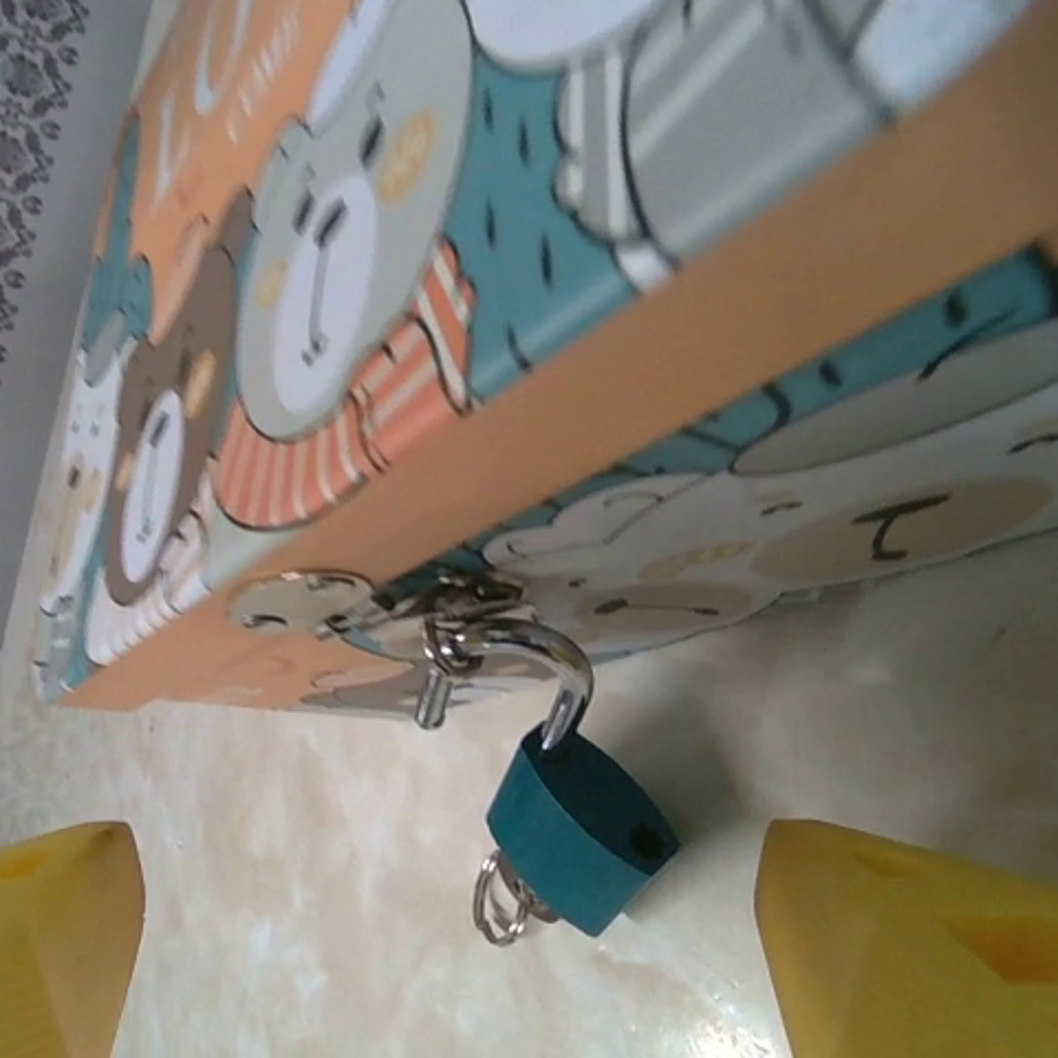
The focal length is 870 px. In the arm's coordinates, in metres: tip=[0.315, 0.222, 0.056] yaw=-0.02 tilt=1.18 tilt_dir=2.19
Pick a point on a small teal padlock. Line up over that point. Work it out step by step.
Small teal padlock: pixel (580, 832)
Going straight down, the gripper lands at: (646, 867)
Gap right in the picture: about -0.004 m
Gap up in the picture: about 0.005 m
Picture right, in the arm's axes = (cos(yaw), sin(yaw)) = (cos(-0.02), sin(-0.02)) = (1.000, -0.020)
Picture up, in the arm's axes = (-sin(yaw), cos(yaw)) = (0.020, 1.000)
Move = gap right * picture right + gap up * picture up = -0.004 * (1.000, -0.020) + 0.005 * (0.020, 1.000) = (-0.004, 0.005) m
New position = tip + move = (0.315, 0.222) + (-0.004, 0.005) = (0.311, 0.227) m
Length of the move = sqrt((-0.004)^2 + 0.005^2) = 0.006 m
Already lined up (within 0.02 m)? 0.006 < 0.02, so yes
